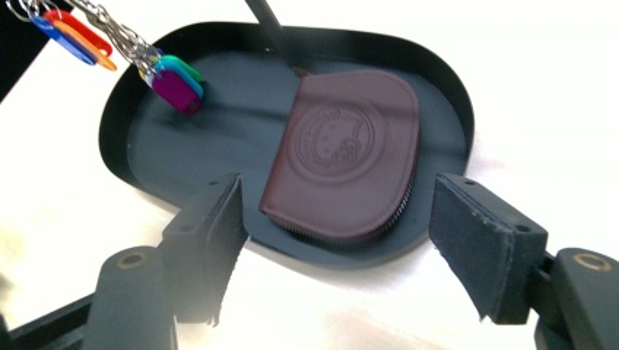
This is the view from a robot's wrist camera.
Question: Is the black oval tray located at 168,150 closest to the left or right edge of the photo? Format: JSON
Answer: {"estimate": "left"}

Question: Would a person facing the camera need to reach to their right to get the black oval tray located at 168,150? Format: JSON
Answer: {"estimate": "yes"}

